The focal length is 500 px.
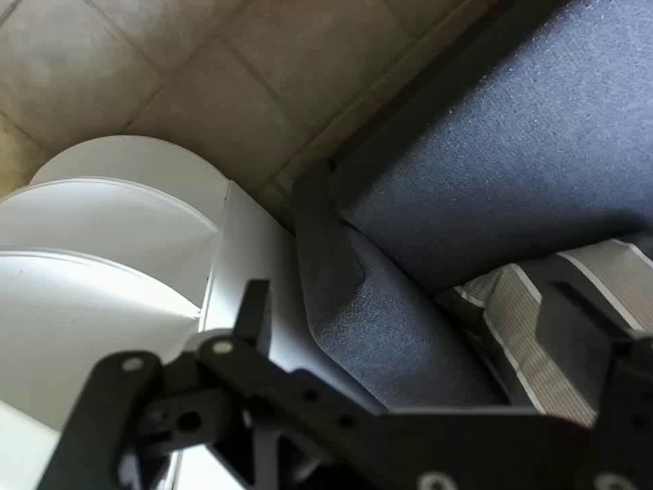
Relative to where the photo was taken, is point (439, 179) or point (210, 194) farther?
point (210, 194)

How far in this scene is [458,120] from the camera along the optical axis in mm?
677

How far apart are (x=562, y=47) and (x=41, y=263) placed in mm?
690

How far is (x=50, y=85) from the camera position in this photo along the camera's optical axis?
3.324 feet

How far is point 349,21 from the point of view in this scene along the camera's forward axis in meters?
0.975

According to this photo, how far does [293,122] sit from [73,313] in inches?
23.99

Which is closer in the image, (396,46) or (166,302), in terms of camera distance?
(166,302)

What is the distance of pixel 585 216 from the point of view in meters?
0.763

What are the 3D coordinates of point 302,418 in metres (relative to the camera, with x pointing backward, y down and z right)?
(-0.085, 0.030, -0.004)

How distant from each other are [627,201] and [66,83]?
3.436ft

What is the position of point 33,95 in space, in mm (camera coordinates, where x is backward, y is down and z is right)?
(-1026, -312, -612)

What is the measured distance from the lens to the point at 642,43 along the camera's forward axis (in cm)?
63.7

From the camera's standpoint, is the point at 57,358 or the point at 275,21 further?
the point at 275,21

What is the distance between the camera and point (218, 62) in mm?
990

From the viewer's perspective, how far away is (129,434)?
0.087 meters

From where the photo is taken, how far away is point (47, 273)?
0.591 metres

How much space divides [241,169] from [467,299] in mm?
562
